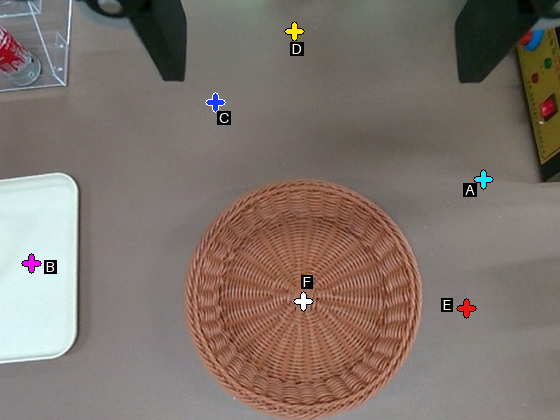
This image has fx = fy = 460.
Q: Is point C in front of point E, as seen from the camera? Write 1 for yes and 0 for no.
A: 0
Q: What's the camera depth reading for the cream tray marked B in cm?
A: 65.8
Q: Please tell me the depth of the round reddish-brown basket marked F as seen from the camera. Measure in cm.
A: 60.5
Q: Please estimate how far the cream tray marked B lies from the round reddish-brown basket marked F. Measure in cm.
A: 39.3
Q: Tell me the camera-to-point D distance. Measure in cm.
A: 73.4
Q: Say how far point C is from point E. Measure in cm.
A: 46.6
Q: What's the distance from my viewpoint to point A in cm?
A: 65.0
